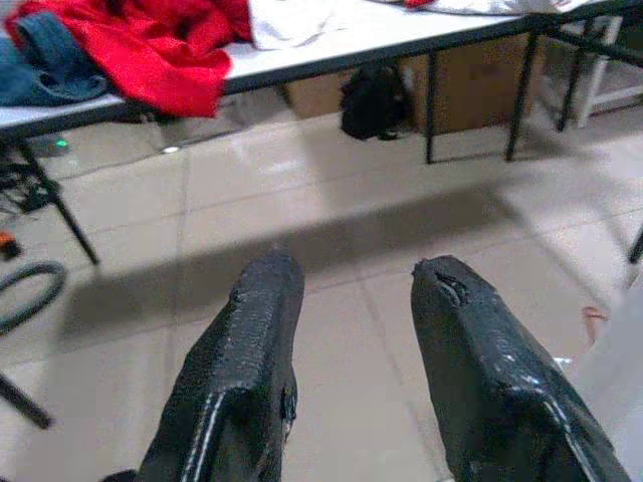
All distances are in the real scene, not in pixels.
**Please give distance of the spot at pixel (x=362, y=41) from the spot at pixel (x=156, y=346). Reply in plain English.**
It's about 900 millimetres.

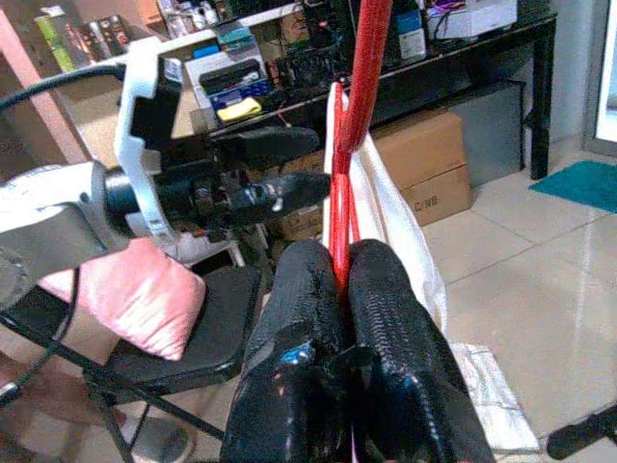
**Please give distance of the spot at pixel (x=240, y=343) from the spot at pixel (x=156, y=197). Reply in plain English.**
It's about 653 millimetres.

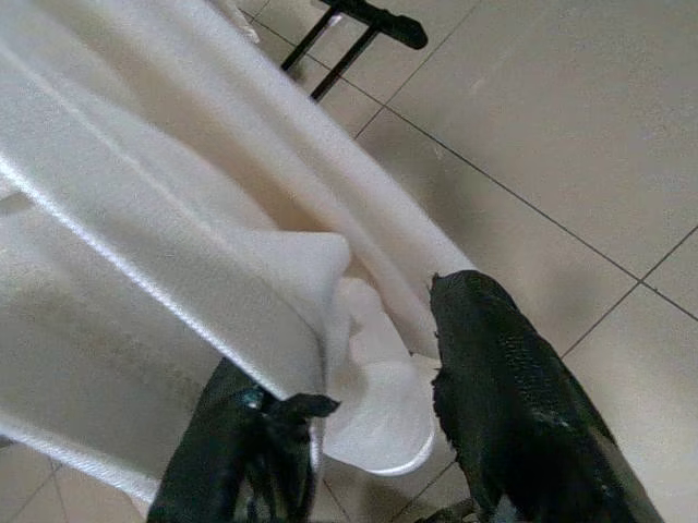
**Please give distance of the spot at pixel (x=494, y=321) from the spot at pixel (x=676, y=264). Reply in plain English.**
It's about 679 millimetres.

